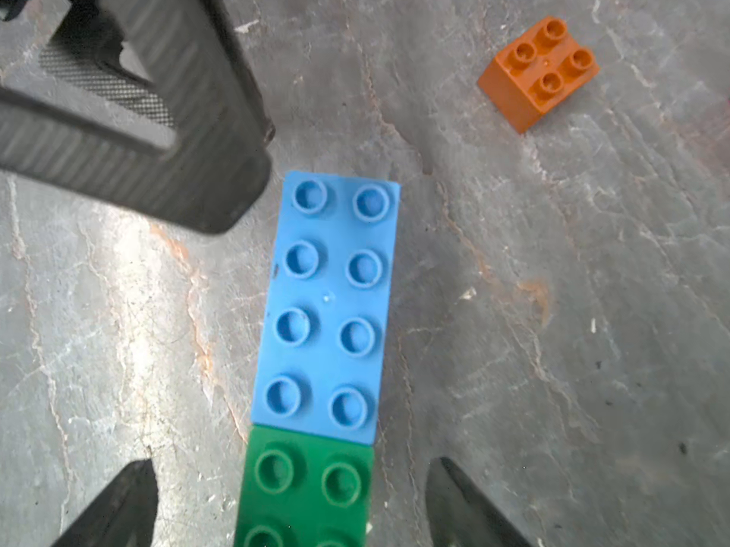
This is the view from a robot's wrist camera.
Input: What's the camera depth reading for the green brick seen at (300, 519)? Tell me briefly.
Output: Estimated at 0.096 m.
Input: Could you estimate how far pixel (602, 453) is from the camera? Tell me briefly.
Output: 0.190 m.
Input: From the viewpoint of this shot, is the loose orange brick seen at (537, 72) under 0.3 m away?
Output: Yep.
Input: Camera-to-blue brick seen at (324, 304) range? Answer in a sentence.
Output: Its depth is about 0.103 m.
Input: Does pixel (164, 357) appear deeper in the image than pixel (327, 392)?
Output: Yep.
Input: How far apart, point to point, are pixel (602, 453) and pixel (157, 528)? Answer in a sentence.
Output: It comes to 0.188 m.
Input: Looking at this photo, what's the depth of pixel (474, 312)? Tell me briefly.
Output: Roughly 0.189 m.
